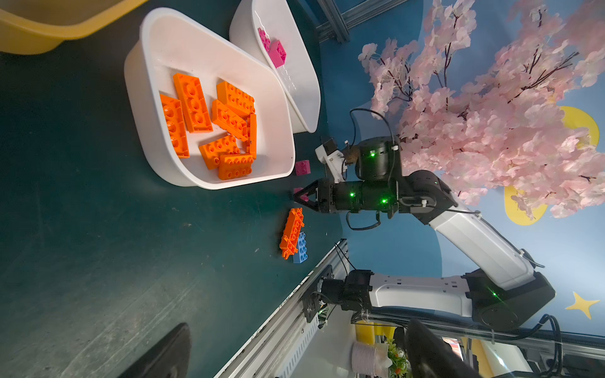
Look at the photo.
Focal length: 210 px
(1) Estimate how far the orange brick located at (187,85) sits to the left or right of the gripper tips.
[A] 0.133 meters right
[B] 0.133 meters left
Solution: [B]
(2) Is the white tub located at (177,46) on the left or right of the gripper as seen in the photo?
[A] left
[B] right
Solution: [A]
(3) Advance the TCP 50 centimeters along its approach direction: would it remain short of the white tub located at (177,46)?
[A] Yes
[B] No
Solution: [B]
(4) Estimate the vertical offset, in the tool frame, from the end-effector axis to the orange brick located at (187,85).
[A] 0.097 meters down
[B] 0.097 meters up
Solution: [B]
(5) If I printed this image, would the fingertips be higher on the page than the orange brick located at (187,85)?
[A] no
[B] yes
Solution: [A]
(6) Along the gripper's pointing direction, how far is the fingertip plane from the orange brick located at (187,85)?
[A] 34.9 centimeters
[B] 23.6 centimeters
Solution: [B]
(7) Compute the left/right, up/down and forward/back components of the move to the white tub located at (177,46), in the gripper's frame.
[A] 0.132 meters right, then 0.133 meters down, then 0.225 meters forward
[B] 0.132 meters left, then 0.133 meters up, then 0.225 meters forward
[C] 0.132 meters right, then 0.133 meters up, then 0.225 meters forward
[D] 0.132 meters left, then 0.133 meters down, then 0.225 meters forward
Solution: [B]
